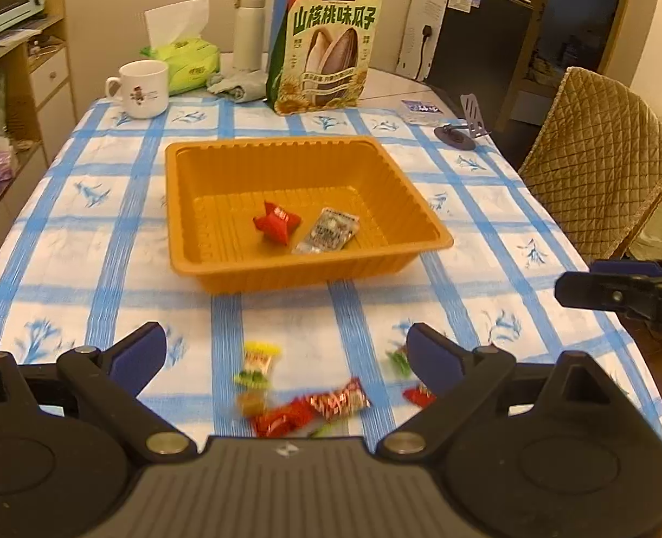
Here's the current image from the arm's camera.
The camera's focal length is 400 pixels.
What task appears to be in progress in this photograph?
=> Sorting small wrapped items
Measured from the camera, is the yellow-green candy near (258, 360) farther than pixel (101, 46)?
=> No
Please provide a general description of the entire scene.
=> A table covered with a blue and white cloth holds a rectangular orange container and a number of small, colourful wrapped items. A white mug, a green tissue pack and a large printed food bag stand towards the back. Dark mechanical parts occupy the foreground, and a chair with a quilted, tan cover is on the right.
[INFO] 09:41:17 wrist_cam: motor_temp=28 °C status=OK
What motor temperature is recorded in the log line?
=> The recorded motor temperature is 28 °C.
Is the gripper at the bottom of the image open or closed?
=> The gripper is open.
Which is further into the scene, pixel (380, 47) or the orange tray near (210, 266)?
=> Pixel (380, 47)
